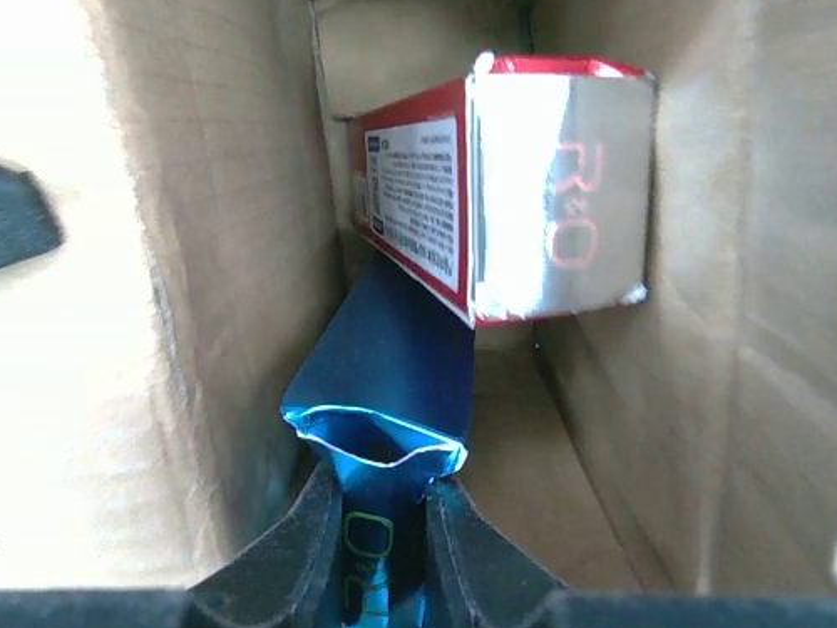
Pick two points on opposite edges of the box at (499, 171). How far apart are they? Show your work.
Actual span ≈ 5.1 cm
Opposite edges: (493, 323), (504, 55)
Span in pixels = √((504 − 493)² + (323 − 55)²) = 268 px
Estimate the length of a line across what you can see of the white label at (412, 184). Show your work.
Actual span ≈ 3.5 cm
Opposite edges: (410, 124), (415, 261)
Span in pixels = √((415 − 410)² + (261 − 124)²) = 137 px
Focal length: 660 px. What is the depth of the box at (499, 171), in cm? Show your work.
Distance from the camera = focal length × actual span ÷ span in pixels = 660 × 5.1 ÷ 268 = 12.6 cm
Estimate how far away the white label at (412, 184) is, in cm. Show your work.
Distance from the camera = focal length × actual span ÷ span in pixels = 660 × 3.5 ÷ 137 = 16.9 cm
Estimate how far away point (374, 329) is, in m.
0.16
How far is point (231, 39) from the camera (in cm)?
16.1
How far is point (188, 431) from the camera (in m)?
0.12
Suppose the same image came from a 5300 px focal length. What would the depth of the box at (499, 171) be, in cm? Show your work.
Distance from the camera = focal length × actual span ÷ span in pixels = 5300 × 5.1 ÷ 268 = 100.9 cm
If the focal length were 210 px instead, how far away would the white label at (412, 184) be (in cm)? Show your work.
Distance from the camera = focal length × actual span ÷ span in pixels = 210 × 3.5 ÷ 137 = 5.4 cm
